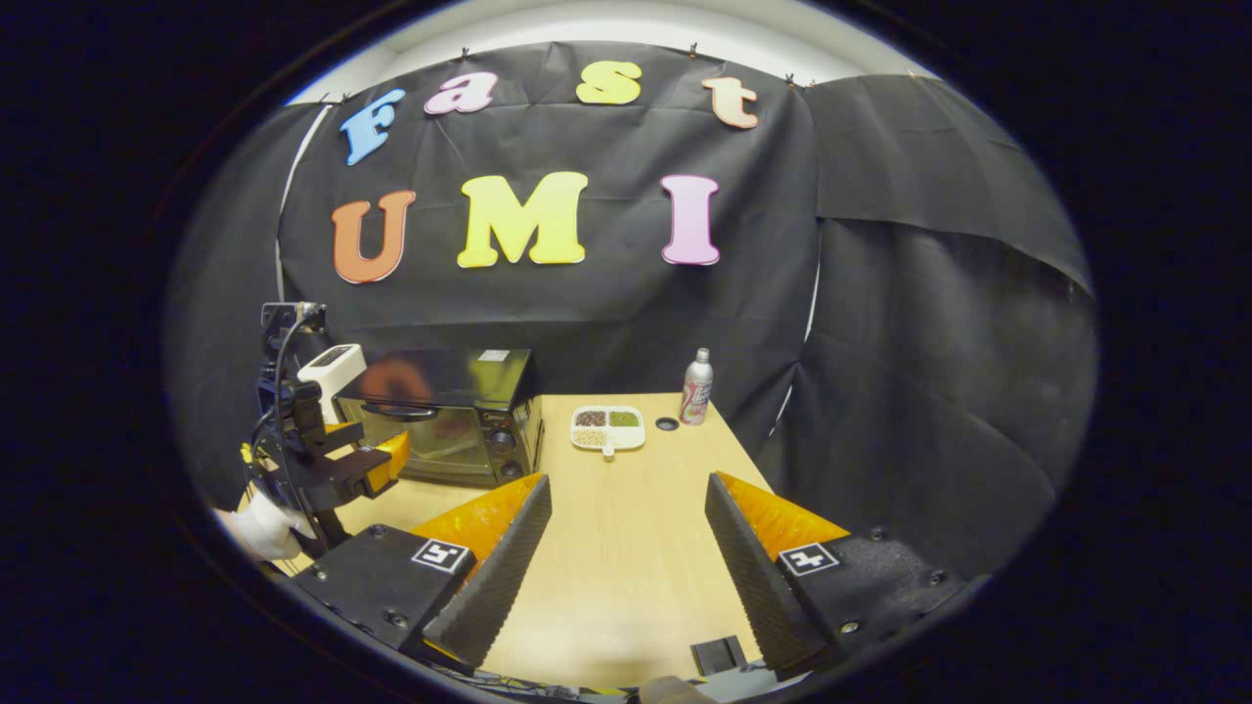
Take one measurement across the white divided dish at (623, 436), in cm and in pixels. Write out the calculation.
Actual span: about 15.4 cm
Edge pixels: (570, 432), (644, 432)
Span in the image = 644 - 570 = 74 px
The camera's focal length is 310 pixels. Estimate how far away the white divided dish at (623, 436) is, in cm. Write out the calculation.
Distance = focal length * actual span / span in the image = 310 * 15.4 / 74 = 64.5 cm
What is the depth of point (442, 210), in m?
0.632
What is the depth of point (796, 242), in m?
0.767
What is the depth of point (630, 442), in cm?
59.7
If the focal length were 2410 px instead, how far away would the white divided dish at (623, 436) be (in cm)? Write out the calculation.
Distance = focal length * actual span / span in the image = 2410 * 15.4 / 74 = 501.5 cm
